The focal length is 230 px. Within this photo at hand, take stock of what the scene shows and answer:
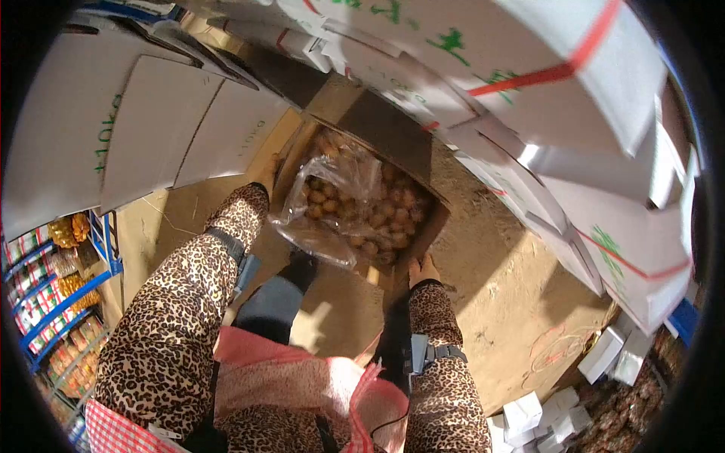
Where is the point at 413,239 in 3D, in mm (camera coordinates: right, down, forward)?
(152, 26, 616)

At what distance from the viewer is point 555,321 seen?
0.876 metres

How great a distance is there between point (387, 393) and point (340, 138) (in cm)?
59.1

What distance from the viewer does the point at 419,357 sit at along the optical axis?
31.9 centimetres

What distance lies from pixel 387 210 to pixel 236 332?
18.62 inches

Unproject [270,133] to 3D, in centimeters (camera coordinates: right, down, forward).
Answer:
(-22.5, -25.0, 54.0)

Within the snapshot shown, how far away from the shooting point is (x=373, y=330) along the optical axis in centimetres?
95.0

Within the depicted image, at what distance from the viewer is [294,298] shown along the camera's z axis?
23.64 inches

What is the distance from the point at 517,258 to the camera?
786 millimetres

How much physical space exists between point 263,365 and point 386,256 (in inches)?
16.72

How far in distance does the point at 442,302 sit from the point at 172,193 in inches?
46.75

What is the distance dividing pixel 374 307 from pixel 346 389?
1.677 feet

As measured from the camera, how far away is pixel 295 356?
17.00 inches

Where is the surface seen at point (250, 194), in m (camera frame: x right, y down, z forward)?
(-0.192, -0.063, 0.385)

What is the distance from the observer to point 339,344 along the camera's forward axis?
40.06 inches

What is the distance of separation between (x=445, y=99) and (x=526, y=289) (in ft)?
3.173

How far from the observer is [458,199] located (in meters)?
0.746

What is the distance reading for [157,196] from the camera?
2.668 feet
